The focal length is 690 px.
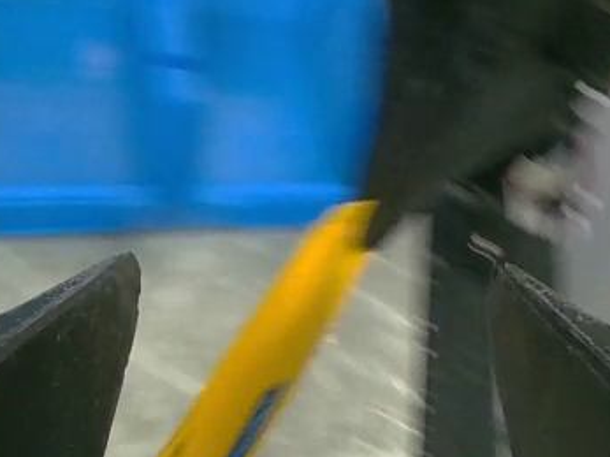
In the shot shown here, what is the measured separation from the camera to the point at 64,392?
11.3cm

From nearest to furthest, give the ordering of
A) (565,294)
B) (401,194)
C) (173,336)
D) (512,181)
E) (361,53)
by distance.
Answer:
(401,194), (173,336), (361,53), (565,294), (512,181)

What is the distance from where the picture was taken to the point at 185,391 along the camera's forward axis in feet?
1.428

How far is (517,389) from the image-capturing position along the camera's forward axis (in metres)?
0.122

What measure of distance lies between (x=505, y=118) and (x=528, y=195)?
439 mm

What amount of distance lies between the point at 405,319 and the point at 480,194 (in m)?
0.142

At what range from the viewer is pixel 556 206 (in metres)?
0.604

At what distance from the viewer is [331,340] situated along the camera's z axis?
481 millimetres

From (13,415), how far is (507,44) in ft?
0.364

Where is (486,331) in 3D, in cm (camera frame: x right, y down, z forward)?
(13.8, 7.8, 52.0)

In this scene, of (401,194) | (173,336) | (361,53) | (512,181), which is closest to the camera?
(401,194)

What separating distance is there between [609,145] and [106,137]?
1.584 ft

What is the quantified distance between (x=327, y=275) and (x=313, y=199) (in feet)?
0.902

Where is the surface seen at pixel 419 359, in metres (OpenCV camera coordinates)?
(0.082, 0.093, 0.492)

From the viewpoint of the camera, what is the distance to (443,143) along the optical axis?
174 millimetres

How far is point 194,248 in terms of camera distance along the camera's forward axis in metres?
0.485

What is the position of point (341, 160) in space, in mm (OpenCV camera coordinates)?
(29, -52, 524)

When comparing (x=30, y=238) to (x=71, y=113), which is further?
(x=71, y=113)

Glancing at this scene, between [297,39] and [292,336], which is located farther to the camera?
[297,39]

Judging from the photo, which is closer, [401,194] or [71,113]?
[401,194]

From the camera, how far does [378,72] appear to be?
16.8 centimetres

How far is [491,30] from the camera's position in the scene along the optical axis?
0.454ft

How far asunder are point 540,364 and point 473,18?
0.238ft
